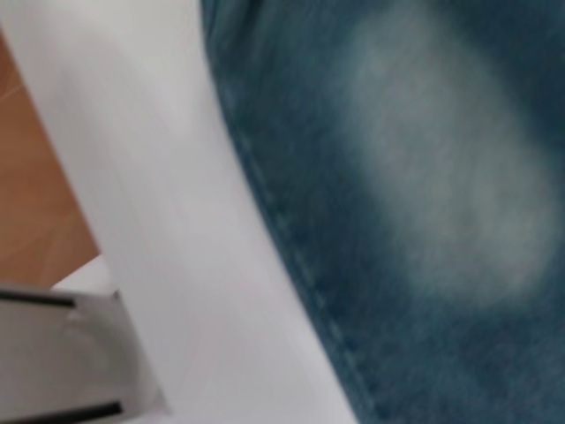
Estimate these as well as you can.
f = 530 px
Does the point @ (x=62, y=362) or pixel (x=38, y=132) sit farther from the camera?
pixel (x=38, y=132)
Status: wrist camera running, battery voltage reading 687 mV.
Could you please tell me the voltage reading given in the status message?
It is 687 mV.
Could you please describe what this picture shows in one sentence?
A blurry close-up shows a piece of faded blue denim lying on a white surface, with a brownish-orange area at the left edge and a pale object with dark strips in the lower left corner.
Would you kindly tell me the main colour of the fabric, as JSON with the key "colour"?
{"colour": "blue"}
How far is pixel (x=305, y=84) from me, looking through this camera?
12.1 inches
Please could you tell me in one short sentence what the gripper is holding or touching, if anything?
The gripper doesn't appear to be holding anything that can be seen here.
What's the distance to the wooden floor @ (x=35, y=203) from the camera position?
50.5 inches
